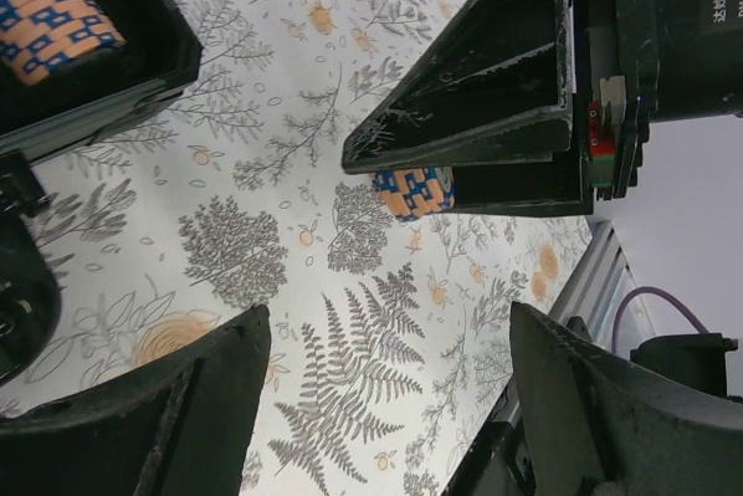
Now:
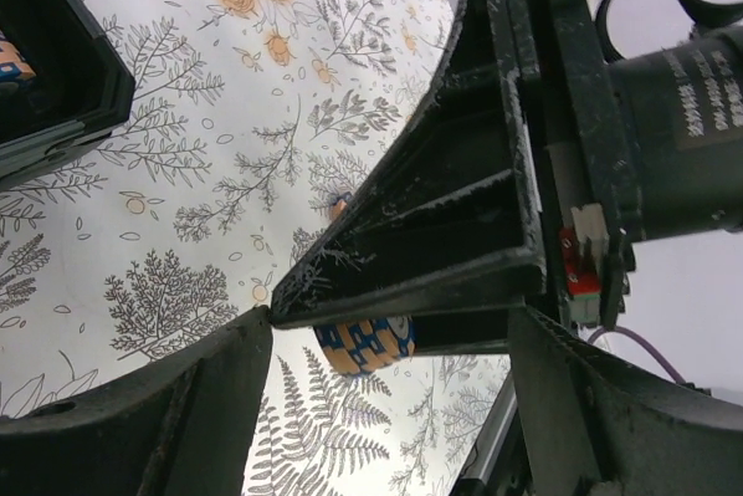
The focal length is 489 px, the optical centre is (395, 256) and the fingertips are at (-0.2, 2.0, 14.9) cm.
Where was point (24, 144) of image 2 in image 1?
[121, 98]
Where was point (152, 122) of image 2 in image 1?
[213, 86]
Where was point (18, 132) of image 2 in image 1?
[115, 88]
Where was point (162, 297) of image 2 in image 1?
[224, 236]
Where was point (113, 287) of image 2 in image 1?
[185, 225]
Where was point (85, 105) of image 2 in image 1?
[163, 67]
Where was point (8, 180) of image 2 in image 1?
[106, 131]
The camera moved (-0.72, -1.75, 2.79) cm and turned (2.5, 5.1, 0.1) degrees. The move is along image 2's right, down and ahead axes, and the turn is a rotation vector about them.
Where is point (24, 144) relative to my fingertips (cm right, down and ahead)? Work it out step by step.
Match in image 1: (121, 98)
Lens distortion: small
With the camera's turn undone = (121, 98) rotated by (-2.5, -5.1, -0.1) degrees = (65, 114)
Parallax in x = 65 − 24 = 41 px
Pixels from centre = 65 − 395 = -330 px
Depth = (focal length × move right − pixels from centre × move ahead) ÷ parallax = (489 × (-0.72) − (-330) × 2.79) ÷ 41 = (-352.08 − (-920.7)) ÷ 41 = 568.62 ÷ 41 = 13.9 cm
Right of the camera ≈ -10.7 cm
Down from the camera ≈ -3.2 cm
Offset = (right, down, depth) − fingertips = (-10.7, -3.2, 13.9) − (-0.2, 2.0, 14.9) = (-10.5, -5.2, -1.0) cm
Between the fingers? no
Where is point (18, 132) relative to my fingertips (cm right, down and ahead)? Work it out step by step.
Match in image 1: (115, 88)
Lens distortion: small
With the camera's turn undone = (115, 88) rotated by (-2.5, -5.1, -0.1) degrees = (58, 103)
Parallax in x = 58 − 18 = 40 px
Pixels from centre = 58 − 395 = -337 px
Depth = (focal length × move right − pixels from centre × move ahead) ÷ parallax = (489 × (-0.72) − (-337) × 2.79) ÷ 40 = (-352.08 − (-940.23)) ÷ 40 = 588.15 ÷ 40 = 14.7 cm
Right of the camera ≈ -11.5 cm
Down from the camera ≈ -3.8 cm
Offset = (right, down, depth) − fingertips = (-11.5, -3.8, 14.7) − (-0.2, 2.0, 14.9) = (-11.3, -5.8, -0.2) cm
Between the fingers? no
